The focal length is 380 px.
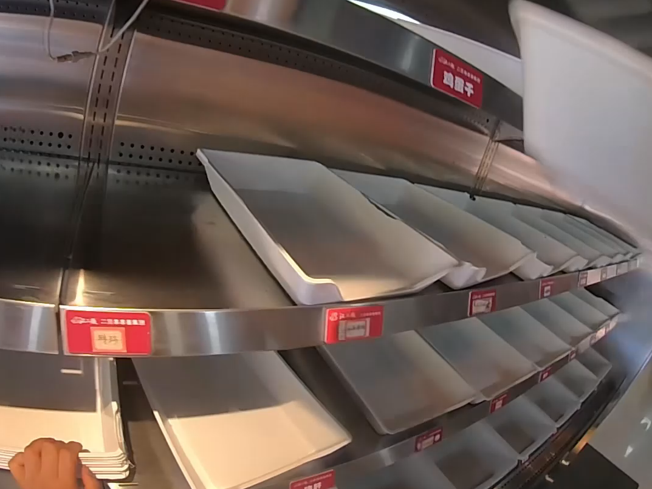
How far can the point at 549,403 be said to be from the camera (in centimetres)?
130.9

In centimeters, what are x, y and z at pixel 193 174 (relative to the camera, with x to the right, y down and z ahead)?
(-25.6, -13.0, 68.1)

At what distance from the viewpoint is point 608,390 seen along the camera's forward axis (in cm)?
141.9

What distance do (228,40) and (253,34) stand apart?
5.0cm

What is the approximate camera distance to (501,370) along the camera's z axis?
2.823 feet

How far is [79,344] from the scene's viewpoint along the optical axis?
26.1 centimetres

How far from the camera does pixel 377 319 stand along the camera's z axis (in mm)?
430

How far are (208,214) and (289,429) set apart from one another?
372 millimetres

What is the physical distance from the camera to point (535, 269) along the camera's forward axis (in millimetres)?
667

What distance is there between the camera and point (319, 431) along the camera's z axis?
565mm

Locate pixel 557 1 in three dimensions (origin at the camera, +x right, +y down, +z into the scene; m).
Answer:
(0.759, -0.789, 0.861)

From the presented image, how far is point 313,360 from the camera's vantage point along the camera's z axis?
80.9 centimetres

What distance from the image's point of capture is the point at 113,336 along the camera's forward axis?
0.913ft

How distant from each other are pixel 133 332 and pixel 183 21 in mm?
537

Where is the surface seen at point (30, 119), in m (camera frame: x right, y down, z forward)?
(-0.526, -0.199, 0.476)
